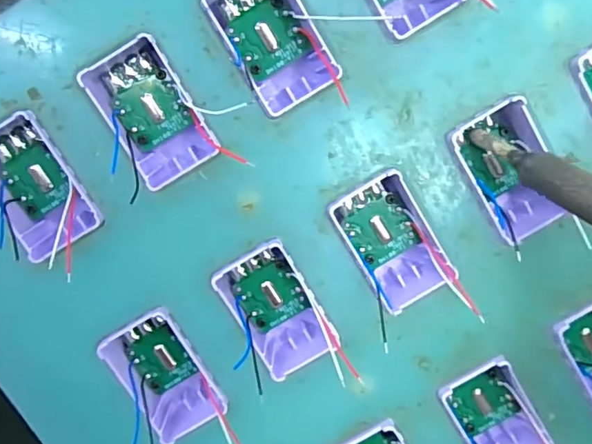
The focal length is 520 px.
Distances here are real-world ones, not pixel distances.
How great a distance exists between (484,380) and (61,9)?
0.14 metres

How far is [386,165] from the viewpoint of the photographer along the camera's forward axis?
0.398ft

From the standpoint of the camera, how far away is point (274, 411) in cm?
13.3

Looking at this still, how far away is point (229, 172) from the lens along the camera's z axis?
117 millimetres

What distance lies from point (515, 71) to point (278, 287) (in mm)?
76

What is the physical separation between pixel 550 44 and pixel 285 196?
69mm

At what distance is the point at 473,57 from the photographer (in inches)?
4.66

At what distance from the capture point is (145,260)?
4.74 inches

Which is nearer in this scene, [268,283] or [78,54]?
[78,54]

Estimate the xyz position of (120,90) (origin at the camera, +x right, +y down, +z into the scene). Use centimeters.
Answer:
(-4.2, -3.1, 11.6)

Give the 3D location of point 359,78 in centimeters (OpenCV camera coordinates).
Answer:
(1.4, -3.3, 11.6)

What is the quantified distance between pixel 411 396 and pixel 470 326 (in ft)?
0.08

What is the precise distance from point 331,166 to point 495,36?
46 mm

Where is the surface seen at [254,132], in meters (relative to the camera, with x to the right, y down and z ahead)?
(-0.010, -0.021, 0.116)

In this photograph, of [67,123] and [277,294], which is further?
[277,294]

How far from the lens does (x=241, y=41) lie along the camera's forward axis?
0.12 meters

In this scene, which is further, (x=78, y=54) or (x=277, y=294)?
(x=277, y=294)

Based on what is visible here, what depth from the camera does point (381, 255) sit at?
0.13 metres

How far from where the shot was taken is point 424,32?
4.56 inches

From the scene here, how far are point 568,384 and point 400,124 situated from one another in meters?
0.08

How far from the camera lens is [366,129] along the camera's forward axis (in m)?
0.12
